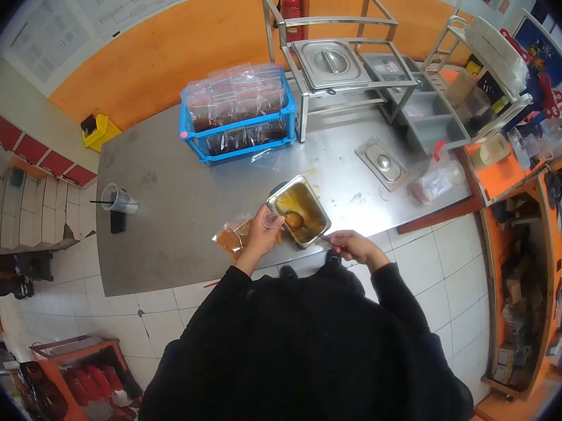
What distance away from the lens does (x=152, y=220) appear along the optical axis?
66.0 centimetres

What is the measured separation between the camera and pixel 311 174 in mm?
651

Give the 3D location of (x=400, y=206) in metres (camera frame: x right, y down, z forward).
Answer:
(0.381, -0.012, 0.616)

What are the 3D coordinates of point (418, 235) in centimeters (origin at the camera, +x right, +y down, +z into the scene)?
(99.6, 18.0, 133.2)

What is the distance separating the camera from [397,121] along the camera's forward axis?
2.056 ft

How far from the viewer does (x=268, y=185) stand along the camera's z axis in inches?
25.34

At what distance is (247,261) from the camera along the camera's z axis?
44.7 cm

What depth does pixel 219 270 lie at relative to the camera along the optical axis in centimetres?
57.5

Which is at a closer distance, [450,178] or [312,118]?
[450,178]

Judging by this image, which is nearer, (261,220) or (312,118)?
(261,220)

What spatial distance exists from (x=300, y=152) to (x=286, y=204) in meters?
0.200

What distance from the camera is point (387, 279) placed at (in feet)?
1.234

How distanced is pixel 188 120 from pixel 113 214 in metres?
0.484

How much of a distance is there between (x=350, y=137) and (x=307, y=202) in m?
0.275

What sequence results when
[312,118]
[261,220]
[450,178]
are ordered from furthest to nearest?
[312,118] > [450,178] > [261,220]

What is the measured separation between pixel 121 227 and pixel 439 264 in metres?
1.925

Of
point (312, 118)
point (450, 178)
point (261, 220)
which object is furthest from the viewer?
point (312, 118)

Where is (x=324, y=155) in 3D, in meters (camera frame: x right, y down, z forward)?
(0.139, -0.176, 0.660)

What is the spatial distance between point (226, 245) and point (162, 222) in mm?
252

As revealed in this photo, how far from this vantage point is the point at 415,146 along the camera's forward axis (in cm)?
64.7

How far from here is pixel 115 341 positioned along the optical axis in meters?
1.174

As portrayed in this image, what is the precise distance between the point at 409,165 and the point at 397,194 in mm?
128

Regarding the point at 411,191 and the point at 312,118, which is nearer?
the point at 411,191
